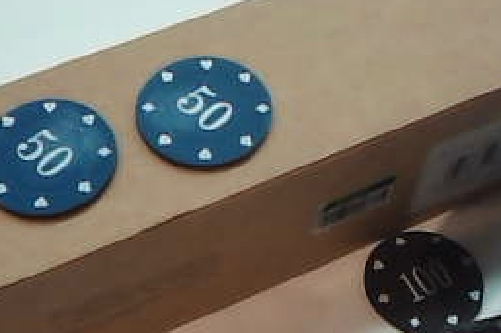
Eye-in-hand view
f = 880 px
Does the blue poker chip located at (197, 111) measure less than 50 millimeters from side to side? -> Yes
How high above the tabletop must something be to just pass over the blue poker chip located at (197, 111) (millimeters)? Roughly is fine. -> 70
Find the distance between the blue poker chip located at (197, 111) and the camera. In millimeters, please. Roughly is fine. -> 249
